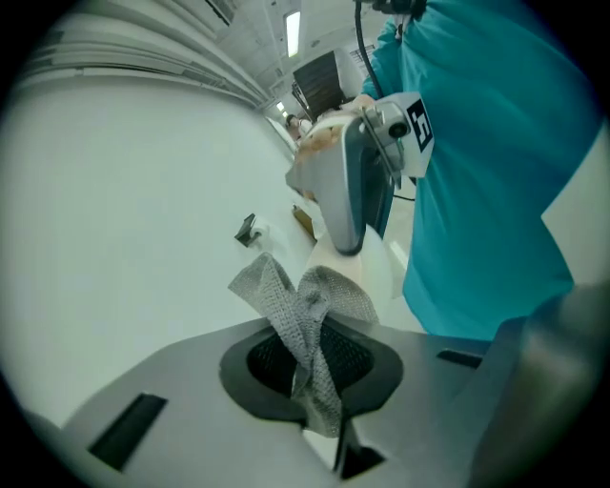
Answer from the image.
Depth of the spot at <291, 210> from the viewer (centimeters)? ~166.3 centimeters
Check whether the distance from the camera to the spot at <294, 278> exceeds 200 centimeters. No
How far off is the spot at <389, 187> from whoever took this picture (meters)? ~0.131 meters
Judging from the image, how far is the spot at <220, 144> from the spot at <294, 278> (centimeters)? ~131.8 centimeters
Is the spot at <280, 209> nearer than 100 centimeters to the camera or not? No
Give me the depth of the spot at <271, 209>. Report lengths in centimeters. ~127.1 centimeters
